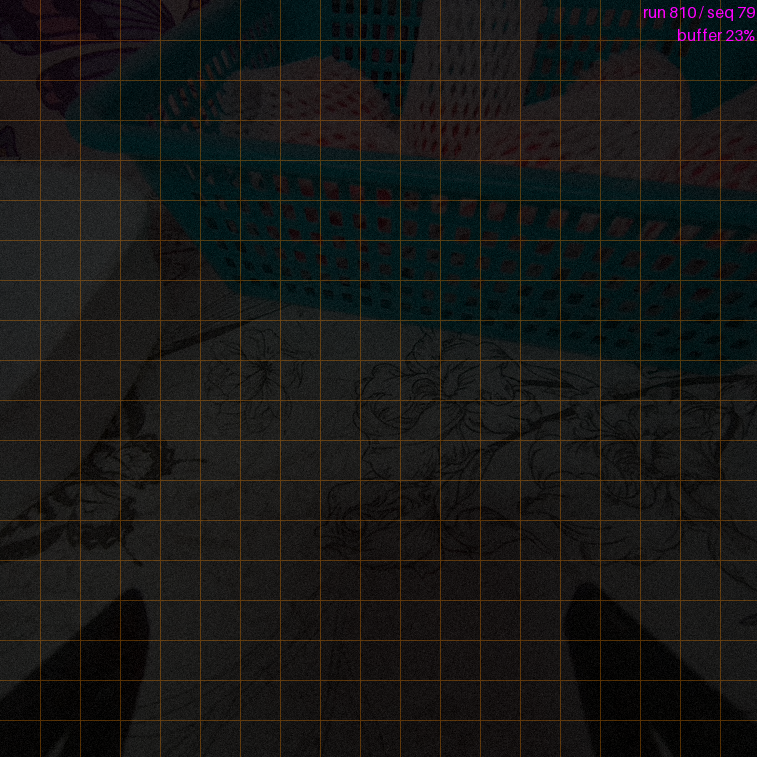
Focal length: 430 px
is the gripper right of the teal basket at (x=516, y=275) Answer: No
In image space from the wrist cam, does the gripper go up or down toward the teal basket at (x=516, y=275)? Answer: up
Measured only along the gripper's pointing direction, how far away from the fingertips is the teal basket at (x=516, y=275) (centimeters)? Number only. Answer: 11.9
